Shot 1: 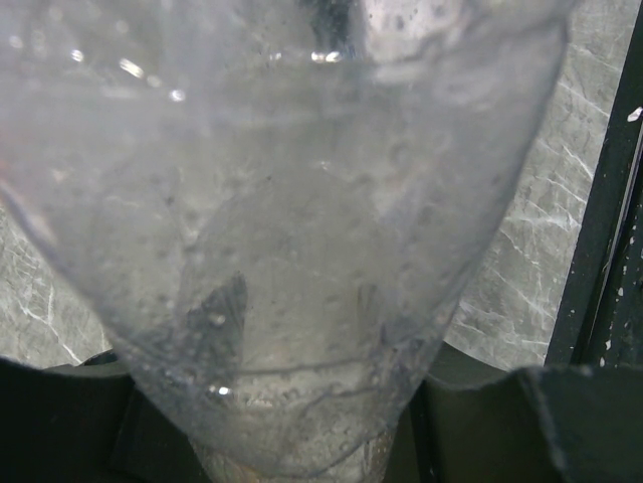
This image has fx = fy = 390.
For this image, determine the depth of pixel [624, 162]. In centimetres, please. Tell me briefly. Around 29.6 cm.
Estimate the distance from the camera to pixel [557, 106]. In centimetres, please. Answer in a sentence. Pixel [557, 106] sits about 30.7 cm away.
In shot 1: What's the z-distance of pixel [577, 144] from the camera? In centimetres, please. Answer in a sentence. I'd estimate 30.0 cm.
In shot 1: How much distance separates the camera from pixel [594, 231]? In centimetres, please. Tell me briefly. 28.7 cm or so.
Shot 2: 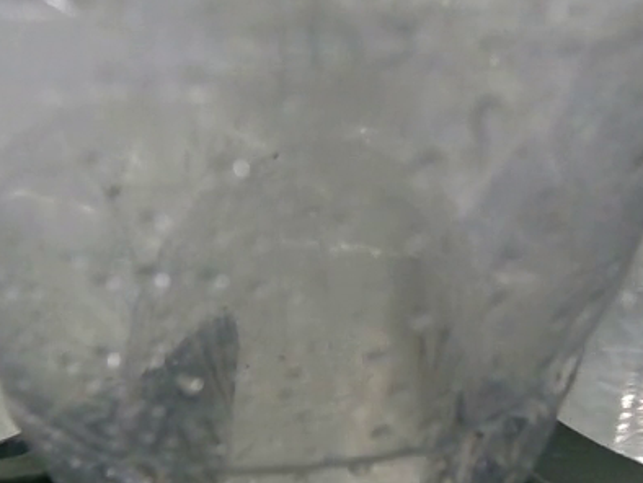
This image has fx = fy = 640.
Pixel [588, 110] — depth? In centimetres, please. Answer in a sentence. It's about 24.5 cm away.
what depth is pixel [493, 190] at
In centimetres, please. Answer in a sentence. The depth is 24.7 cm.
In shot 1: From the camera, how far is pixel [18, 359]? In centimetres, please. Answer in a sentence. It's 30.4 cm away.
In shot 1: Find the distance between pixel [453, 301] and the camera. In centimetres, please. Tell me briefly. Estimated at 28.8 cm.
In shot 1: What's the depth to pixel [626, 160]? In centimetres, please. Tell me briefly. 29.6 cm from the camera.
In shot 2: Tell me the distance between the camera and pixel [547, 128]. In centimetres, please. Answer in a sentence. That's 24.7 cm.
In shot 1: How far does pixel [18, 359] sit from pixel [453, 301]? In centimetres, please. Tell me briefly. roughly 33.8 cm
